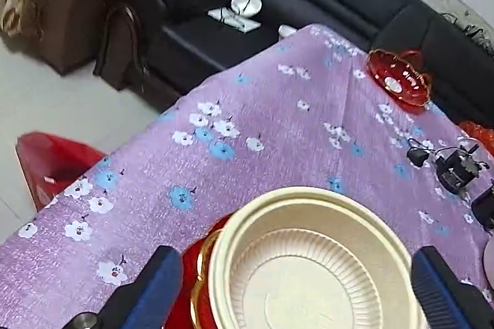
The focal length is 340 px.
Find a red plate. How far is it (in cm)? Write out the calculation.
Location: (392, 71)
Edge pixels: (379, 49), (430, 97)
Size in pixels = √((430 − 379)² + (97 − 49)²) = 70 px
Physical size ≈ 15.5 cm
Depth = focal length × physical size / size in pixels = 340 × 15.5 / 70 = 75.3 cm
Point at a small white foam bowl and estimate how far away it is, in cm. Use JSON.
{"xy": [314, 305], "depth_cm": 22.8}
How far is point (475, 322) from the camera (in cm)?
7.4
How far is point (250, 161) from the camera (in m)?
0.35
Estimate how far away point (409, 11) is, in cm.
140.4
